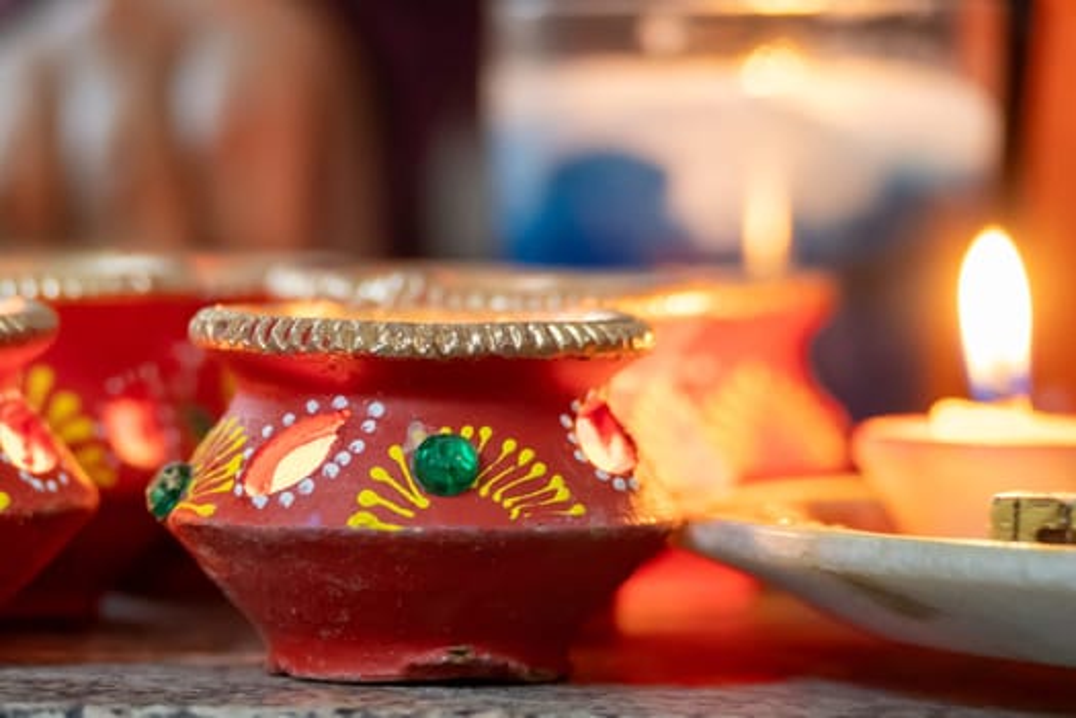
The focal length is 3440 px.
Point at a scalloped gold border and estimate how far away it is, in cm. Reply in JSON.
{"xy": [417, 335], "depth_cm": 42.5}
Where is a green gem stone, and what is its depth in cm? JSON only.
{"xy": [445, 464], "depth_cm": 42.4}
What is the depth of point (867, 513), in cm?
50.5
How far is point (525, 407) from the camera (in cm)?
43.5
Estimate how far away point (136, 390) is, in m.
0.504
